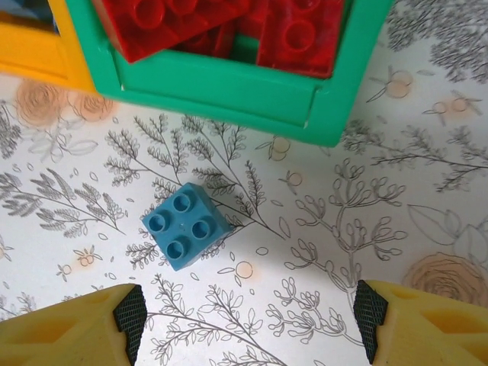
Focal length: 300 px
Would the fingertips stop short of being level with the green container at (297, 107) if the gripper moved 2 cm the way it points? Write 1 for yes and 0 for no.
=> 1
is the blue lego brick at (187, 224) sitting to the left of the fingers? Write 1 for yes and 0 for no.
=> 1
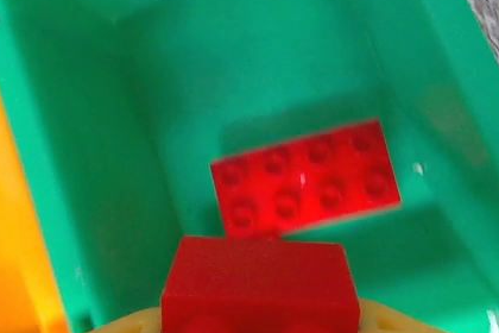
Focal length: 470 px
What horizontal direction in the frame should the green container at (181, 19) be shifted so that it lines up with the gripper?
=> right
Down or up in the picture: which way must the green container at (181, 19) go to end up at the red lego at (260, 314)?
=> down
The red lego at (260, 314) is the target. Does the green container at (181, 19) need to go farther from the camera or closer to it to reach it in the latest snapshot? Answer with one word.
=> closer
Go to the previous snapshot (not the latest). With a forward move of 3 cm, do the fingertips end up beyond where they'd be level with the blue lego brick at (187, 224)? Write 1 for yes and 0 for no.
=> 0
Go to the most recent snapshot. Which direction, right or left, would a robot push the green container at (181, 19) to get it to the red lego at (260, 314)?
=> right
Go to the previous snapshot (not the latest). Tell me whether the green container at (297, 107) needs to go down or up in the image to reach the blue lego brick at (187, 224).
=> down
